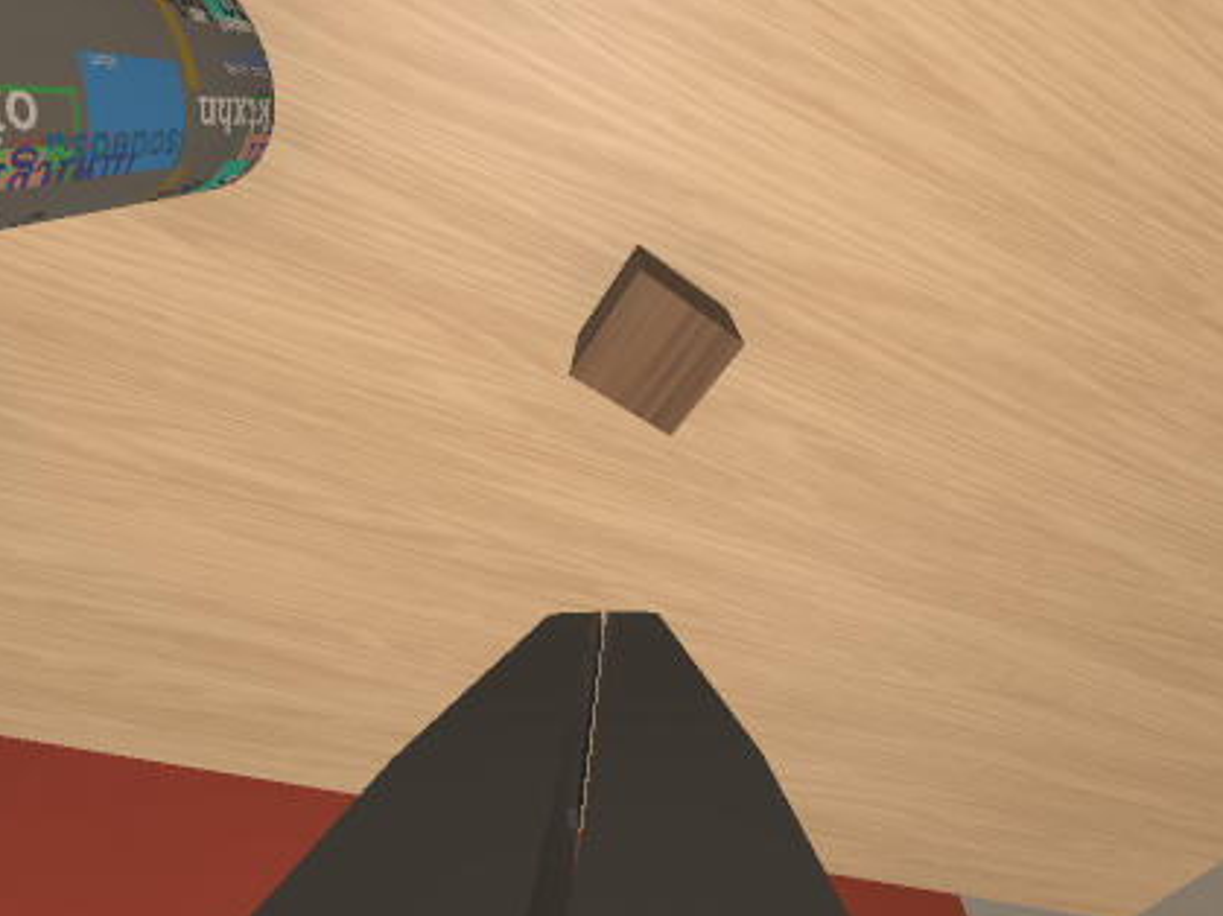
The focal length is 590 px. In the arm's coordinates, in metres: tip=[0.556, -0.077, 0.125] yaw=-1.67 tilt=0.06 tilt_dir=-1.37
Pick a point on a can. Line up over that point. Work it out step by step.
Can: at (77, 65)
Where the gripper would land: (615, 366)
Error right in the picture ≈ -0.094 m
Error up in the picture ≈ 0.075 m
Picture right, in the arm's axes = (cos(yaw), sin(yaw)) = (cos(-1.67), sin(-1.67)) = (-0.099, -0.995)
Picture up, in the arm's axes = (-sin(yaw), cos(yaw)) = (0.995, -0.099)
Move = error right × picture right + error up × picture up = -0.094 × (-0.099, -0.995) + 0.075 × (0.995, -0.099) = (0.084, 0.086) m
Goal = tip + move = (0.556, -0.077) + (0.084, 0.086) = (0.640, 0.009) m
Distance to move = √(0.084² + 0.086²) = 0.120 m
Already lined up (within 0.02 m)? 0.120 ≥ 0.02, so no
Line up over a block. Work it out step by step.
Block: at (655, 342)
Where the gripper would land: (615, 366)
Error right in the picture ≈ 0.012 m
Error up in the picture ≈ 0.007 m
Picture right, in the arm's axes = (cos(yaw), sin(yaw)) = (cos(-1.67), sin(-1.67)) = (-0.099, -0.995)
Picture up, in the arm's axes = (-sin(yaw), cos(yaw)) = (0.995, -0.099)
Move = error right × picture right + error up × picture up = 0.012 × (-0.099, -0.995) + 0.007 × (0.995, -0.099) = (0.006, -0.013) m
Goal = tip + move = (0.556, -0.077) + (0.006, -0.013) = (0.562, -0.090) m
Distance to move = √(0.006² + (-0.013)²) = 0.014 m
Already lined up (within 0.02 m)? 0.014 < 0.02, so yes
